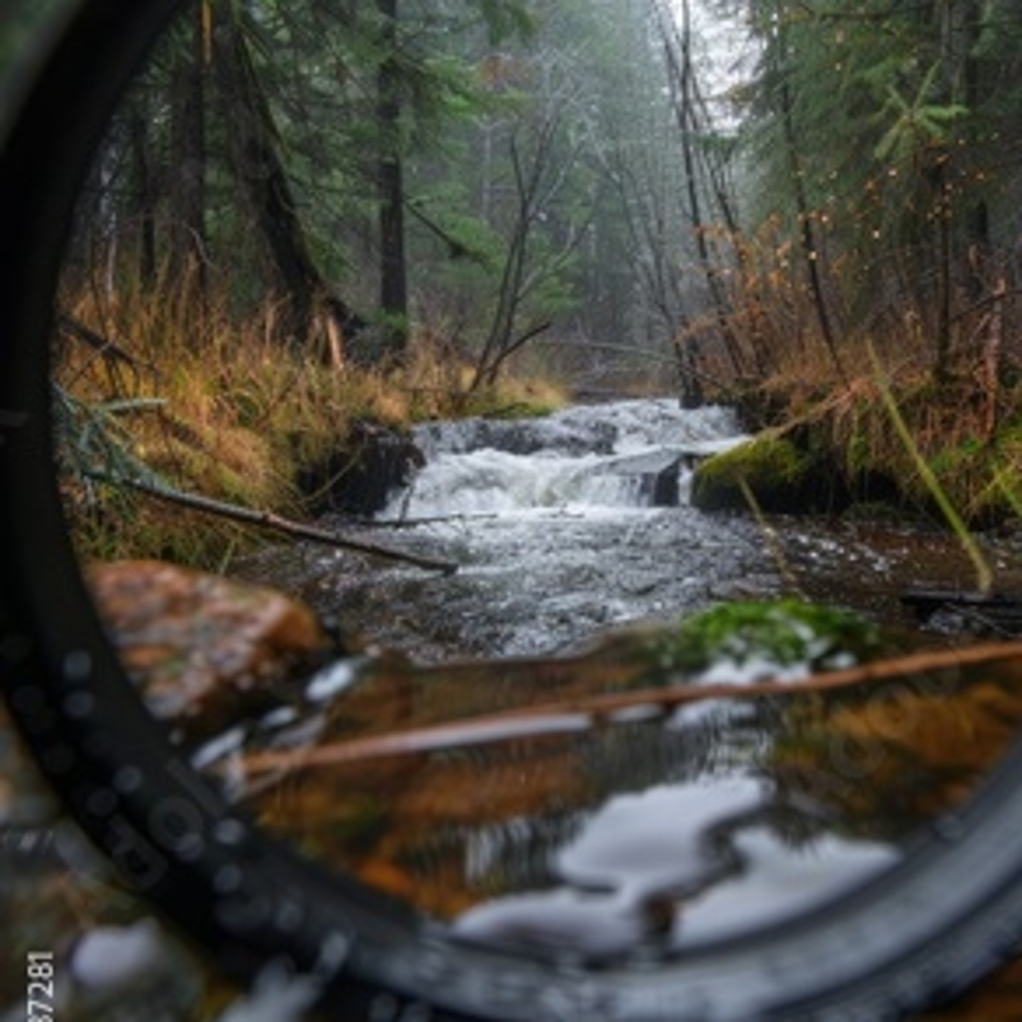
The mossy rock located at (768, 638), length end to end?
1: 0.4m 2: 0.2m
1
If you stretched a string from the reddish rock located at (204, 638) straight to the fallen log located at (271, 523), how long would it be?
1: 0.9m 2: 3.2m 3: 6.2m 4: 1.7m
1
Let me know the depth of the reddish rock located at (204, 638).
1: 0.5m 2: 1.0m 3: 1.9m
3
